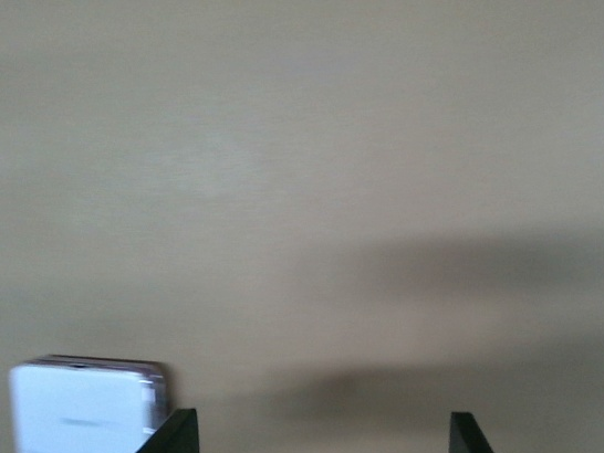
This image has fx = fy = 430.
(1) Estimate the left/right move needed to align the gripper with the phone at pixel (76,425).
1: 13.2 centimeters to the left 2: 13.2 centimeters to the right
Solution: 1
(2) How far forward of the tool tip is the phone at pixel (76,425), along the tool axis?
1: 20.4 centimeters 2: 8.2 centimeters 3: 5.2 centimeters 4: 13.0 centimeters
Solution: 3
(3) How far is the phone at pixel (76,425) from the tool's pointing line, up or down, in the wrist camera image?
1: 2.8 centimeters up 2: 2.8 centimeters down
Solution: 2
